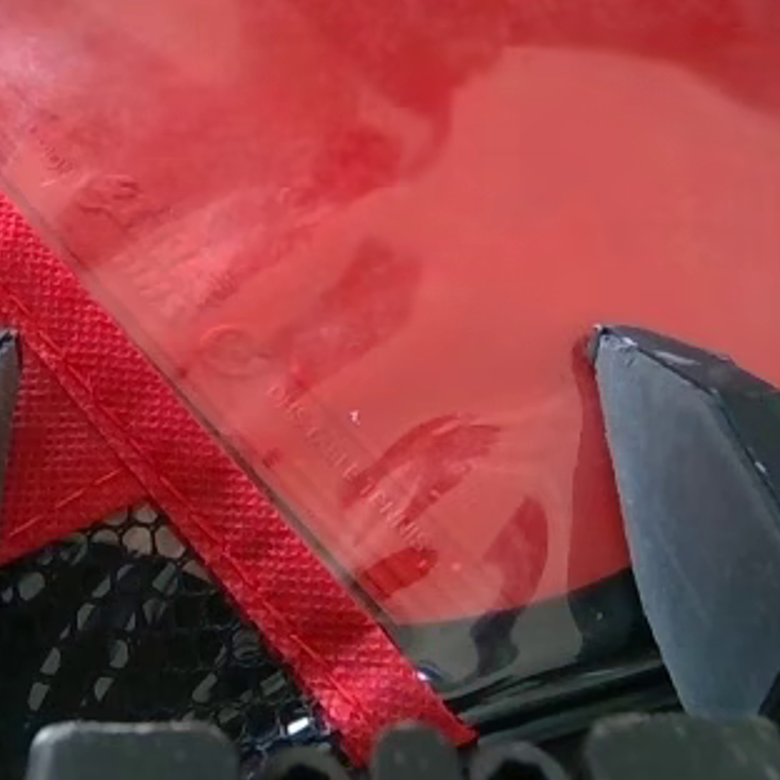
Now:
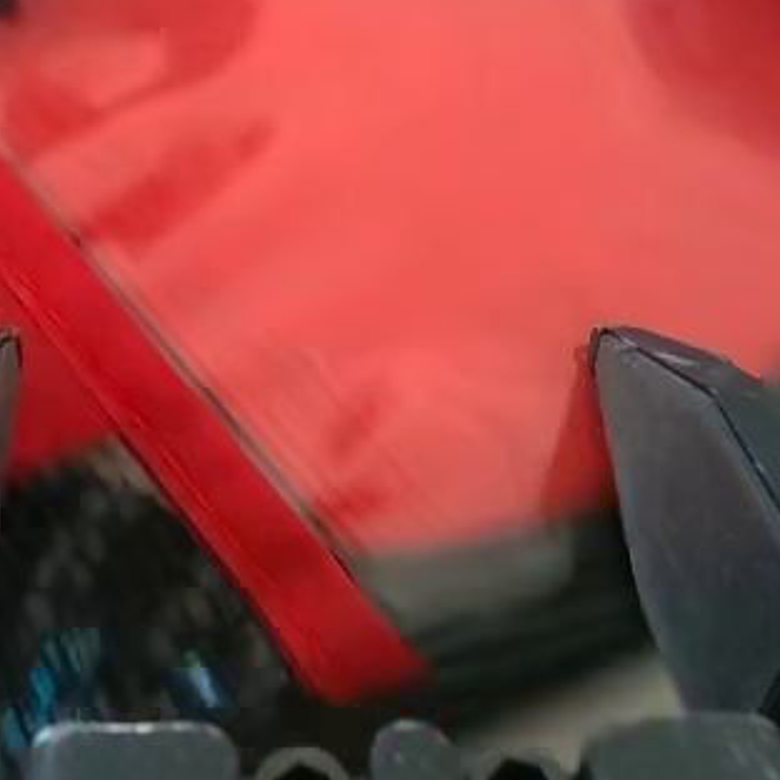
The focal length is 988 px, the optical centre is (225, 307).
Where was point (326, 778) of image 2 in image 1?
on the gripper
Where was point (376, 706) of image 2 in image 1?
out of view
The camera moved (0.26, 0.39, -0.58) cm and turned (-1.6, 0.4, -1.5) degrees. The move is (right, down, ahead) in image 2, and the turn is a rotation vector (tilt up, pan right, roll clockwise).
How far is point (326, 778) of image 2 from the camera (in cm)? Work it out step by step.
Match in image 1: it moves with the camera, so can't triangulate
Depth ≈ 6.3 cm
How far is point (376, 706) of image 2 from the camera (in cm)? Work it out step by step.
Match in image 1: out of view, so can't triangulate
Depth ≈ 11.6 cm
